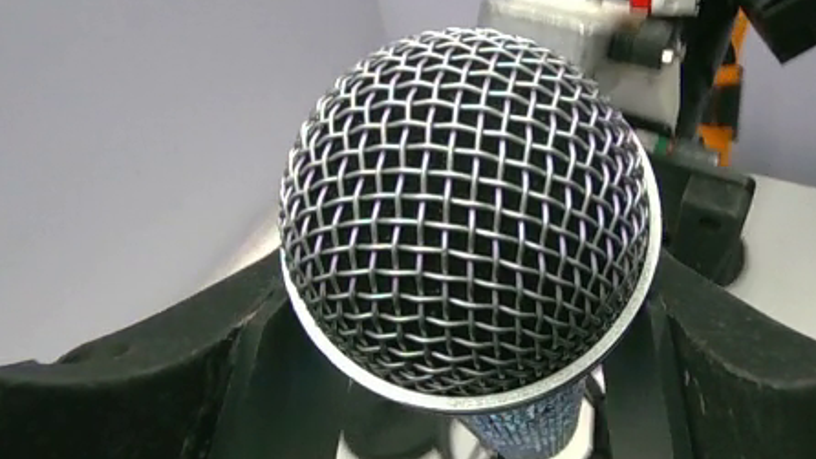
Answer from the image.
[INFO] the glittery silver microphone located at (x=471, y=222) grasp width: 5 cm
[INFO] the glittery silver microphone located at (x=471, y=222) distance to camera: 9 cm
